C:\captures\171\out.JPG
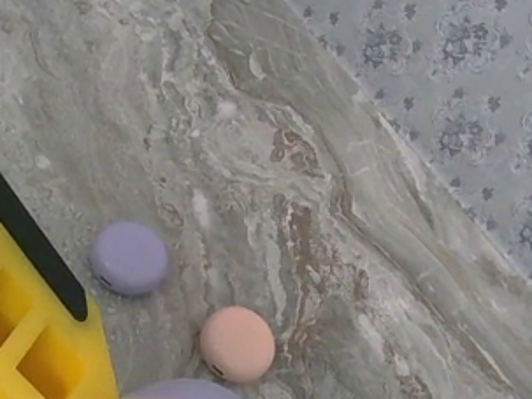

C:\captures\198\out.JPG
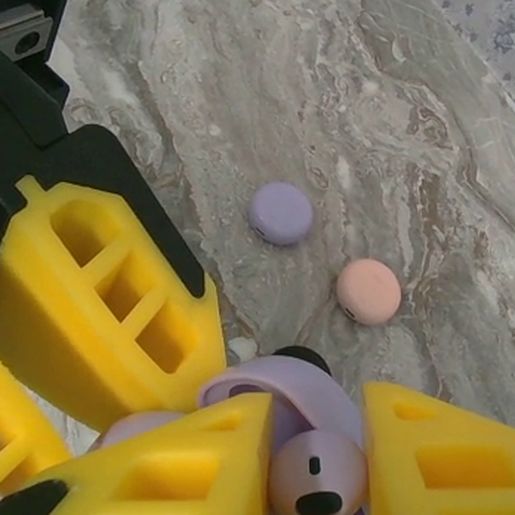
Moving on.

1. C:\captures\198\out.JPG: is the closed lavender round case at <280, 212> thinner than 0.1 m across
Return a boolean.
true
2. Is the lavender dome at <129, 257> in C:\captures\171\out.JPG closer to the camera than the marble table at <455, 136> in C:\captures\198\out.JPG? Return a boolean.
true
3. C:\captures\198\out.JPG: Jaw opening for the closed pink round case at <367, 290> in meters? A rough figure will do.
0.05 m
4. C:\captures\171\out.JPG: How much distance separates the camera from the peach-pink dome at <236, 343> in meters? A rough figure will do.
0.43 m
